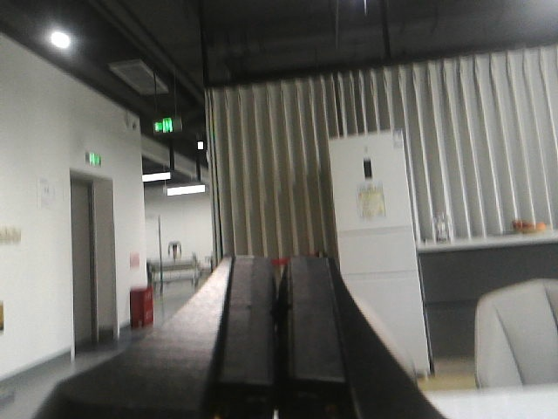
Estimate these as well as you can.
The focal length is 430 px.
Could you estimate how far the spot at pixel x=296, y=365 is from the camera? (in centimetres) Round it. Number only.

7

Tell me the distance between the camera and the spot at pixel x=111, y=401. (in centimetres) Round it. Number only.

6

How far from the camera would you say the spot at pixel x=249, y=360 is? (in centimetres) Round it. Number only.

8

